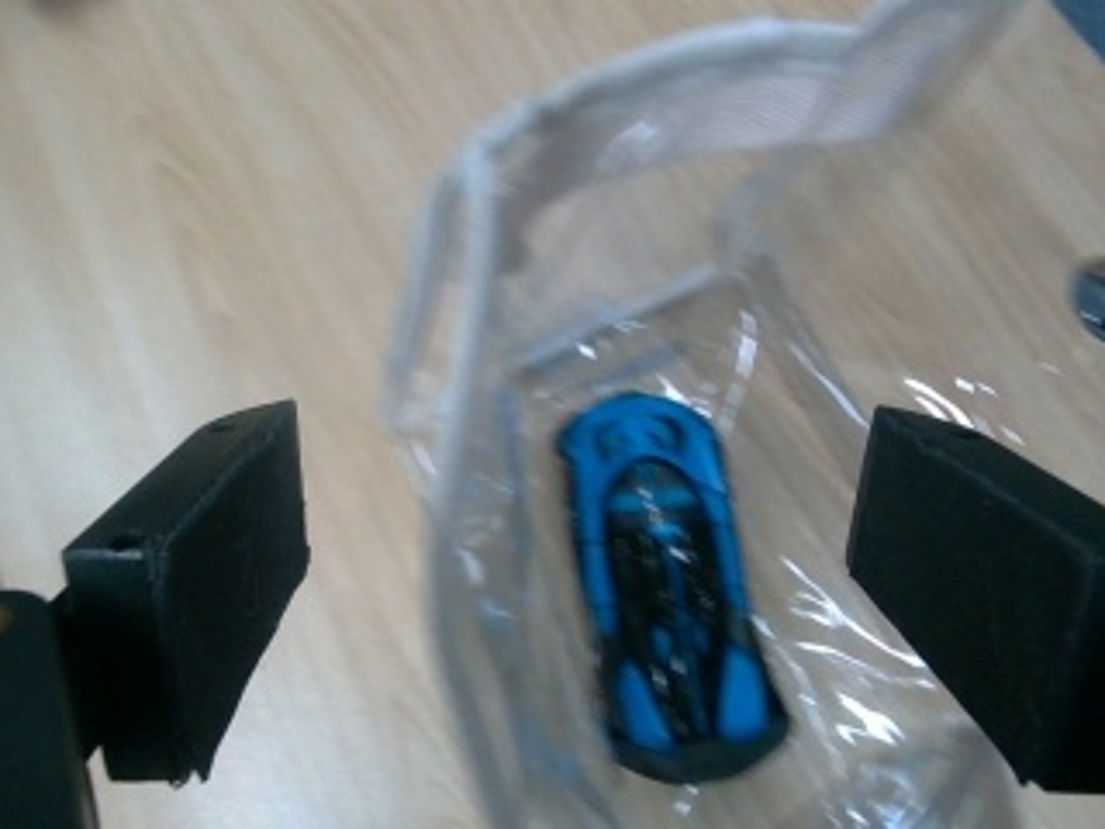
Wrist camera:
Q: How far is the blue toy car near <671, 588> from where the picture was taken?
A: approx. 29.1 cm
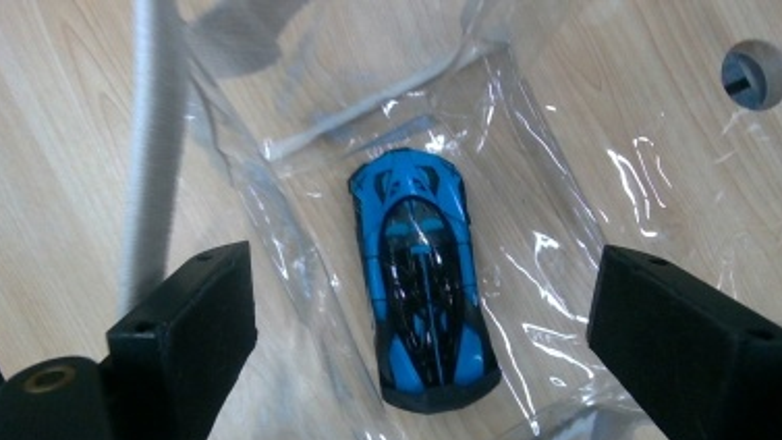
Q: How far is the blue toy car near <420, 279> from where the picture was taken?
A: approx. 25.7 cm
